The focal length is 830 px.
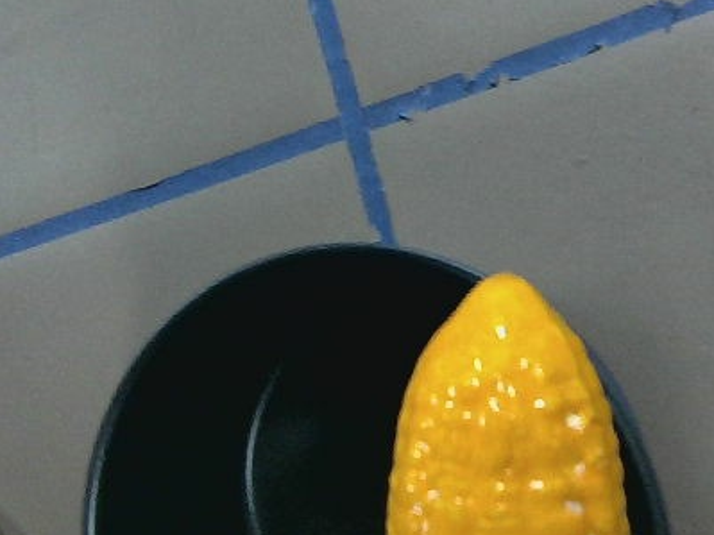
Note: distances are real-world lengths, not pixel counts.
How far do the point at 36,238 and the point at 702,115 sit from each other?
283 millimetres

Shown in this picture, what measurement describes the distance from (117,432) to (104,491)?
19 mm

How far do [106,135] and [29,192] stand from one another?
0.046 m

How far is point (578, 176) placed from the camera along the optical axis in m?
0.297

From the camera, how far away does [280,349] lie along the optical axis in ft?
1.048

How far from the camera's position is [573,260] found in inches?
11.69

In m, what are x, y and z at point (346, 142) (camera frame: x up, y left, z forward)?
(0.050, 0.004, 0.329)

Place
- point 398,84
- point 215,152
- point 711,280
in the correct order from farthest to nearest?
point 215,152 → point 398,84 → point 711,280

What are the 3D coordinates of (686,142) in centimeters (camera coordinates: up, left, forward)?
(4.4, -11.7, 28.4)

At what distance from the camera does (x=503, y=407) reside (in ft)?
0.545

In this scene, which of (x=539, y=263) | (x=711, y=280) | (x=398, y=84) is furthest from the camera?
(x=398, y=84)

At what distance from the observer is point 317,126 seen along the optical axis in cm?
33.3

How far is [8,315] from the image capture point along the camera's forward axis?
0.383m

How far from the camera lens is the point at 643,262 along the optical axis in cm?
28.8

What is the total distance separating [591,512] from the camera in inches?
6.35

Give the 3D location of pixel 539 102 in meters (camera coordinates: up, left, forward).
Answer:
(0.061, -0.068, 0.302)

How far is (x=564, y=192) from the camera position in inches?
11.75

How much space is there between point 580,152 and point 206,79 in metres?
0.159

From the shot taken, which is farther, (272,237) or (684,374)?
(272,237)

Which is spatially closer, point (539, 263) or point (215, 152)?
point (539, 263)

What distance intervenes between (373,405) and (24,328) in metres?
0.168

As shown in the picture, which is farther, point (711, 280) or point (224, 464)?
point (224, 464)

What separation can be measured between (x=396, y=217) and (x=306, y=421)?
8.5cm
